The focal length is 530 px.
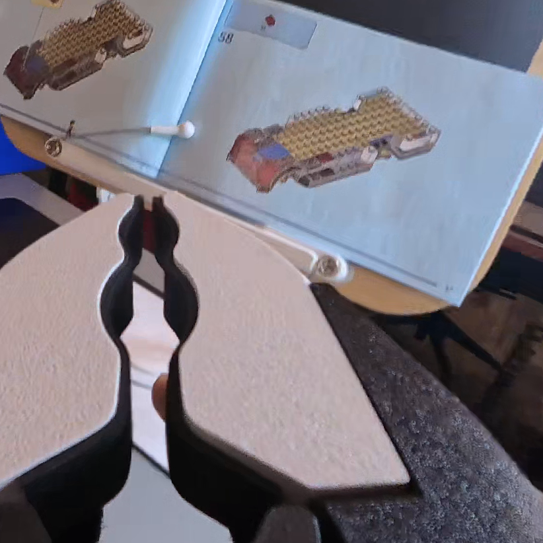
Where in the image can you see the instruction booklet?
(265,106)

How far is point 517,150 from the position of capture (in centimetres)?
31.5

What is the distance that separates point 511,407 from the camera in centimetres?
239.5

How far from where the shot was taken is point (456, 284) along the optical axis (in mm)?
318

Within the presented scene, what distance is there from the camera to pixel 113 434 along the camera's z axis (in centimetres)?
6.9

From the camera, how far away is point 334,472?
0.231ft

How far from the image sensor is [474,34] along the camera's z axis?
31.5 centimetres
